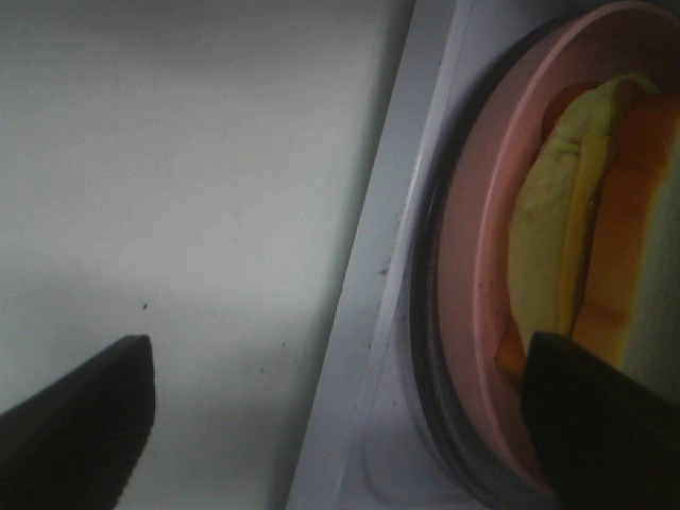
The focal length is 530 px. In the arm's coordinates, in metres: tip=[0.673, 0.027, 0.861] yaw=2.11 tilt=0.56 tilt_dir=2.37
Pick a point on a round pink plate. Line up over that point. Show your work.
Round pink plate: at (466, 266)
Where the gripper would land: (193, 260)
Error right in the picture: about 0.071 m
Error up in the picture: about 0.006 m
Picture right, in the arm's axes = (cos(yaw), sin(yaw)) = (cos(2.11), sin(2.11)) = (-0.513, 0.858)
Picture up, in the arm's axes = (-sin(yaw), cos(yaw)) = (-0.858, -0.513)
Move = error right * picture right + error up * picture up = 0.071 * (-0.513, 0.858) + 0.006 * (-0.858, -0.513) = (-0.042, 0.058) m
Goal = tip + move = (0.673, 0.027) + (-0.042, 0.058) = (0.631, 0.085) m
Distance to move = sqrt((-0.042)^2 + 0.058^2) = 0.072 m
Lined up already (within 0.02 m)? 0.072 >= 0.02, so no
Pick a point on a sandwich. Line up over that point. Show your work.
Sandwich: at (575, 243)
Where the gripper would land: (193, 260)
Error right in the picture: about 0.136 m
Error up in the picture: about 0.006 m
Picture right, in the arm's axes = (cos(yaw), sin(yaw)) = (cos(2.11), sin(2.11)) = (-0.513, 0.858)
Picture up, in the arm's axes = (-sin(yaw), cos(yaw)) = (-0.858, -0.513)
Move = error right * picture right + error up * picture up = 0.136 * (-0.513, 0.858) + 0.006 * (-0.858, -0.513) = (-0.075, 0.114) m
Goal = tip + move = (0.673, 0.027) + (-0.075, 0.114) = (0.598, 0.141) m
Distance to move = sqrt((-0.075)^2 + 0.114^2) = 0.136 m
Lined up already (within 0.02 m)? 0.136 >= 0.02, so no
